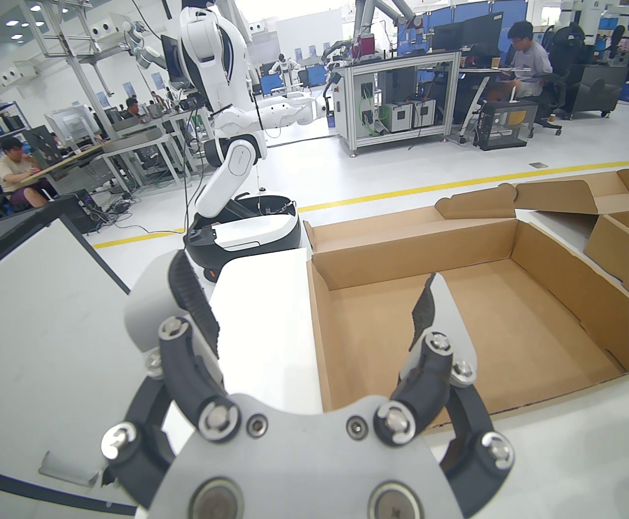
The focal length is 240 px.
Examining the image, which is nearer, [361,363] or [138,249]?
[361,363]

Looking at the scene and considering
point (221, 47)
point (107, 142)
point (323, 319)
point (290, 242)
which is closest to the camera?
point (323, 319)

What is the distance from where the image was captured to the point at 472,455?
5.9 cm

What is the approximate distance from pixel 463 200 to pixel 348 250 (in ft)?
0.988

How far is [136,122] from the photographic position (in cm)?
325.5

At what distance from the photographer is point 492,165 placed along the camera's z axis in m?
2.153

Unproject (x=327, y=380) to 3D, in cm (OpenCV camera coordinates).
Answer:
(1.8, 10.1, 19.9)

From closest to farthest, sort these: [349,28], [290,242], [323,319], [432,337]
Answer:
[432,337], [323,319], [290,242], [349,28]

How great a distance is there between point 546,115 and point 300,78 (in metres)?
3.732

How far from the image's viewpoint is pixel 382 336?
29.6 centimetres

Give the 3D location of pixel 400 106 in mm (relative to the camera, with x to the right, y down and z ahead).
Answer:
(1085, -1797, 2632)

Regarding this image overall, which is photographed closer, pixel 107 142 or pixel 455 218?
pixel 455 218

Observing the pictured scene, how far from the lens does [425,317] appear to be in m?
0.104

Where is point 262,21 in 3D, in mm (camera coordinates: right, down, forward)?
(-780, -4300, 3929)

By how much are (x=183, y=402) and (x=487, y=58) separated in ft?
11.713

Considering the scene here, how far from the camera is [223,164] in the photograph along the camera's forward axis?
122.0cm

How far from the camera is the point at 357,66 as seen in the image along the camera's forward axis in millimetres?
2371

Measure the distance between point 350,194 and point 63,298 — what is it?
6.862 feet

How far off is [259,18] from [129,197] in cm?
387.6

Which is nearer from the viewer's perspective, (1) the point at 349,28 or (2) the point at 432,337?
(2) the point at 432,337

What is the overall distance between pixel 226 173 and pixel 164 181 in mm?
2865

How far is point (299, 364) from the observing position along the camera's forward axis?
0.297 meters

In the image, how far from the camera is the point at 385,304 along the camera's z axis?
33.4 centimetres
